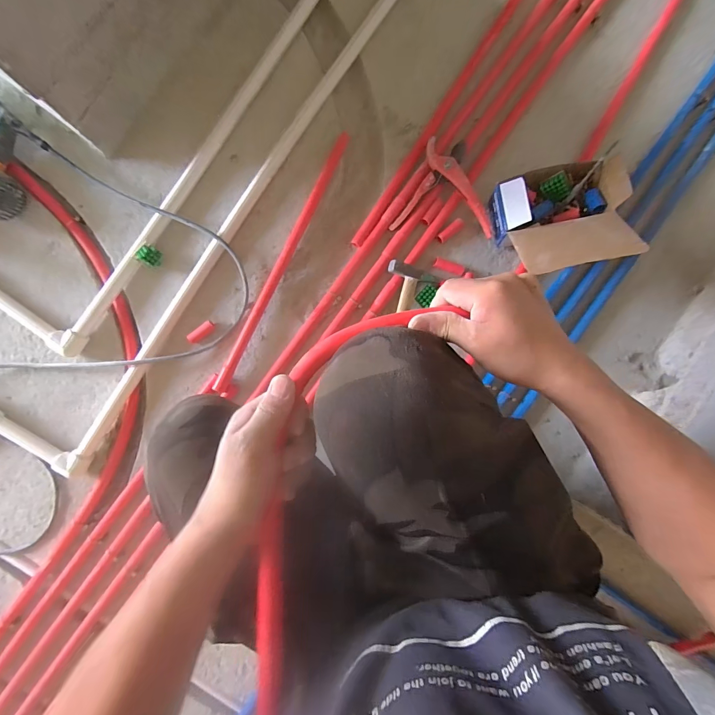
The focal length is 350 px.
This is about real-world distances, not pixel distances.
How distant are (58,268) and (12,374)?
0.714 feet

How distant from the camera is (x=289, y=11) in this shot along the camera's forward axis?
690 mm

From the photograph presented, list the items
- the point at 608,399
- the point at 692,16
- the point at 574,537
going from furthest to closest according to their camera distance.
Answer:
1. the point at 692,16
2. the point at 574,537
3. the point at 608,399

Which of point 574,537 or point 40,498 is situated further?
point 40,498

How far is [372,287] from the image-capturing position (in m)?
0.681

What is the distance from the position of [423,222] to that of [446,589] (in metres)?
0.597

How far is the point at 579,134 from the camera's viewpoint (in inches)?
28.03

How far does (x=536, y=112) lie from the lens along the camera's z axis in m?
0.713

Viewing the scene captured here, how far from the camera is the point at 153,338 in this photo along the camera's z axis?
0.655 metres

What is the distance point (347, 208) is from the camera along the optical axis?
71.0 centimetres

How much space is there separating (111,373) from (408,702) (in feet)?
2.282

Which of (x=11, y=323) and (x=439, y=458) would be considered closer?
(x=439, y=458)

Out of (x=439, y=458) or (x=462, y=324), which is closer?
(x=439, y=458)

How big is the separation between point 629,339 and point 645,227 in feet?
0.739

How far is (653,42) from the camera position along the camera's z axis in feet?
2.360

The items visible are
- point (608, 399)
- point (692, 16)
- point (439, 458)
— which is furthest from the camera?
point (692, 16)

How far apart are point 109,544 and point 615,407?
2.740 feet

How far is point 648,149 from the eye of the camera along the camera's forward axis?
71.0 cm

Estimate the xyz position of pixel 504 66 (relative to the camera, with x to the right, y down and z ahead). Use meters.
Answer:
(0.289, -0.573, 0.695)

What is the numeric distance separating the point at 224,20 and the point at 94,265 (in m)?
0.522

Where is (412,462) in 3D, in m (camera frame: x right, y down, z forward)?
(0.038, 0.073, 0.246)

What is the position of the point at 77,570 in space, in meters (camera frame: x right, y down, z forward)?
(-0.521, 0.396, 0.658)

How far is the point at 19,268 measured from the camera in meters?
0.677
